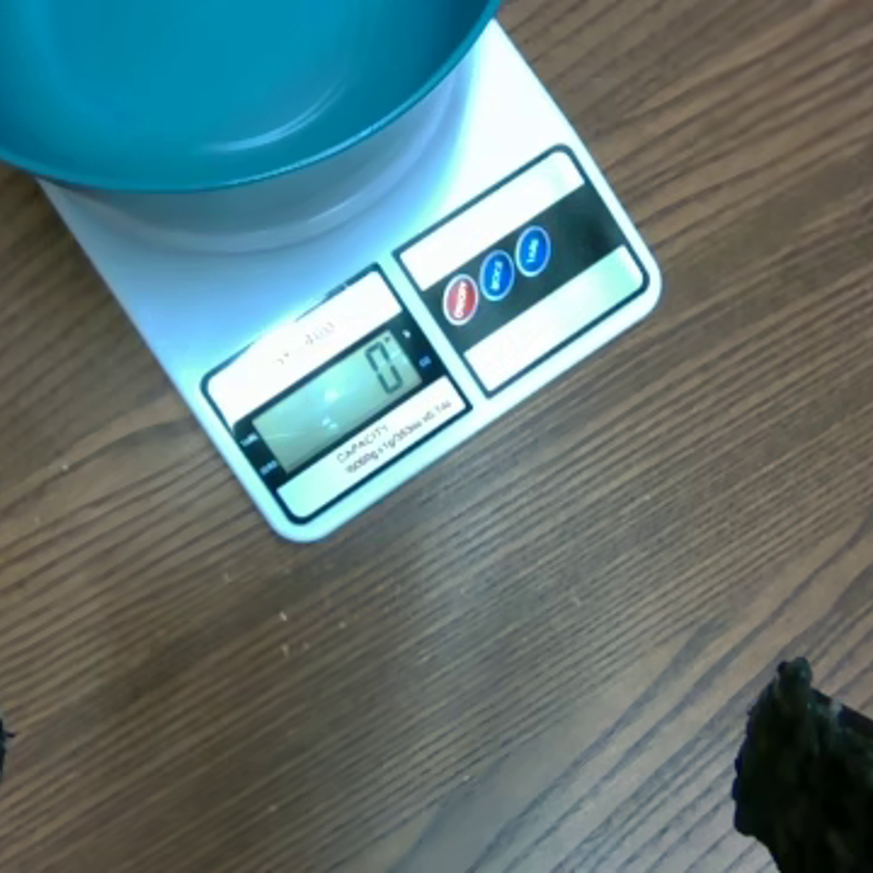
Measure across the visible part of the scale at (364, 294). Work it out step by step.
Actual size ≈ 15.0 cm
Opposite edges: (167, 371), (556, 110)
Size in pixels = sqrt((556 - 167)^2 + (371 - 110)^2) = 468 px
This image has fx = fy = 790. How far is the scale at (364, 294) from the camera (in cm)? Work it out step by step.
Distance = focal length * actual size / size in pixels = 790 * 15.0 / 468 = 25.3 cm
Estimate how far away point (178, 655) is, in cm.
25.8
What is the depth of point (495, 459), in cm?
26.8
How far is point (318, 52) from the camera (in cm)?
23.5
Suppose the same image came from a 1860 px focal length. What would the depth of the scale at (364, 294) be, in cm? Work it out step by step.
Distance = focal length * actual size / size in pixels = 1860 * 15.0 / 468 = 59.6 cm
